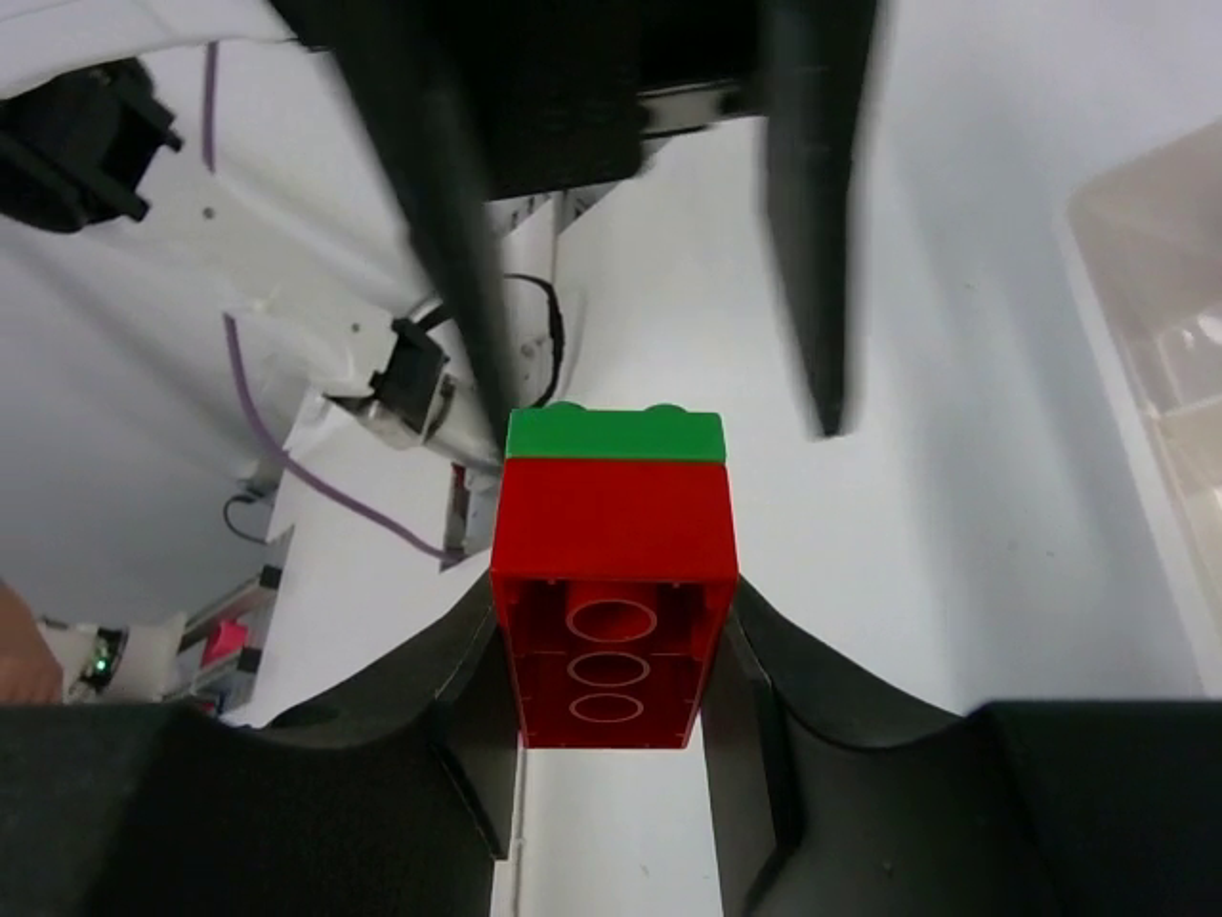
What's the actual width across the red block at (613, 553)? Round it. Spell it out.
three centimetres
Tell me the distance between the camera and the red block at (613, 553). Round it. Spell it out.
ten centimetres
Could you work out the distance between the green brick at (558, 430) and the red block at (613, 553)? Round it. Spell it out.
two centimetres
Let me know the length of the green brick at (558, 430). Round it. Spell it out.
three centimetres
